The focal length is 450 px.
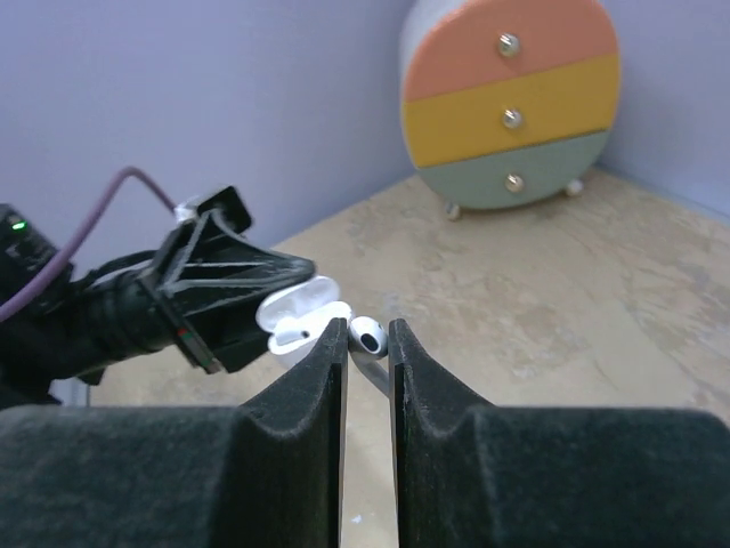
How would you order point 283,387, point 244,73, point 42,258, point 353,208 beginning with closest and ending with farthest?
point 283,387 → point 42,258 → point 244,73 → point 353,208

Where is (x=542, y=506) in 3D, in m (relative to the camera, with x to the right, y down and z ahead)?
(0.012, 0.015, 0.030)

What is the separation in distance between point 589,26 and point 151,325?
1.517ft

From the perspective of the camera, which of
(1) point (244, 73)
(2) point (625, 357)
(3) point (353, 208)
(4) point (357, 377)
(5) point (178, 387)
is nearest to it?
(2) point (625, 357)

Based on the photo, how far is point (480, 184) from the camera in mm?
538

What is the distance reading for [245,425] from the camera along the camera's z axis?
0.127ft

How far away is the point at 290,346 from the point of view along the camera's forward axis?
0.785ft

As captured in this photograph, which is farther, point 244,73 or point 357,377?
point 244,73

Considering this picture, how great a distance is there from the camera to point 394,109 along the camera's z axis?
26.37 inches

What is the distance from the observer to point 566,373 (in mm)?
399

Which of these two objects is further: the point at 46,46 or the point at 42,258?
the point at 46,46

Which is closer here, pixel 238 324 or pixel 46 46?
pixel 238 324

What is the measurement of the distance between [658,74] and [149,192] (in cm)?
63.4

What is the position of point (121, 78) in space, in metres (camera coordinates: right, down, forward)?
(-0.290, -0.233, 0.510)

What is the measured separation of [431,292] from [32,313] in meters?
0.367

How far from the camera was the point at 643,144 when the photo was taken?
0.556 m

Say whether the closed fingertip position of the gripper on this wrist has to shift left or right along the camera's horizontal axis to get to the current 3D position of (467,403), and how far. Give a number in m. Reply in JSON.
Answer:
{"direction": "right", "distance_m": 0.018}

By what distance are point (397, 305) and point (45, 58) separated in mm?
464

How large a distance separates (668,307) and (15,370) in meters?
0.528

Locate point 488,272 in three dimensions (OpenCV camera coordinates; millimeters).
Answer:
(133, -9, 513)

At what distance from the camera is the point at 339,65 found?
23.81 inches

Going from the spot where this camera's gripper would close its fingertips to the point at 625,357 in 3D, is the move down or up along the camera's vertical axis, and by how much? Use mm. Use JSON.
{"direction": "down", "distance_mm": 53}

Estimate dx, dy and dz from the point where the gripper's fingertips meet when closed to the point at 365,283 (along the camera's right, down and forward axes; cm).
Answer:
(-0.8, -1.1, 40.3)

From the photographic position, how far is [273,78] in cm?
57.8

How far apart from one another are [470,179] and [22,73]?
0.504 metres

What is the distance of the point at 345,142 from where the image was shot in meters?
0.667

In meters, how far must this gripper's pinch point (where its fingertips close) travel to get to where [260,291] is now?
0.116
